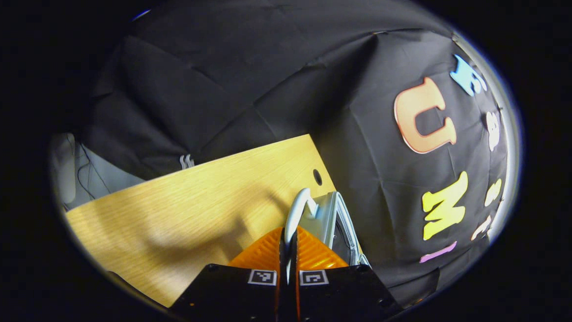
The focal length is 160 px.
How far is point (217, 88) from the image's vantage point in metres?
0.453

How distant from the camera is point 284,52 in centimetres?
39.1

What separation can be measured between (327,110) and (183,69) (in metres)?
0.530

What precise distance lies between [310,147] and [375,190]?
306mm

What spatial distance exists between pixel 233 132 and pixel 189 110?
0.221 m

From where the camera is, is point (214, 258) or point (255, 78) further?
point (255, 78)

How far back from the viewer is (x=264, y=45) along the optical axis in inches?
14.11

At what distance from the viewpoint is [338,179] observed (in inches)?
21.90

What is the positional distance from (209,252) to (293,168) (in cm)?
25.4

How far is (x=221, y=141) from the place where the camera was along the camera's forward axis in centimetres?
65.5

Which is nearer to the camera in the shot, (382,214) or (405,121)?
(405,121)

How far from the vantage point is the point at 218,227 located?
13.3cm

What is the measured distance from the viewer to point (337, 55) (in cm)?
40.6

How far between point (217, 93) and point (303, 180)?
442 mm

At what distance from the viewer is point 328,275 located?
0.190ft

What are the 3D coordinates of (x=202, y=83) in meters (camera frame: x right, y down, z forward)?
(-0.287, -0.299, 0.419)

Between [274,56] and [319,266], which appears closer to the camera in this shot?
[319,266]

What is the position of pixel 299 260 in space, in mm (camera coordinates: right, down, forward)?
(8, 72, 81)

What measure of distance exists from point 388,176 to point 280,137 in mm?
453

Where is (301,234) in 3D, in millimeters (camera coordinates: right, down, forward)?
(13, 71, 119)

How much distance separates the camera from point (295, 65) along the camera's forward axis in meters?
0.434

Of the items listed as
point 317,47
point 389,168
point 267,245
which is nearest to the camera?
point 267,245

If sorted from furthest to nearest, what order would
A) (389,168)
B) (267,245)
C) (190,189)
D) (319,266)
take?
(389,168) > (190,189) > (267,245) > (319,266)
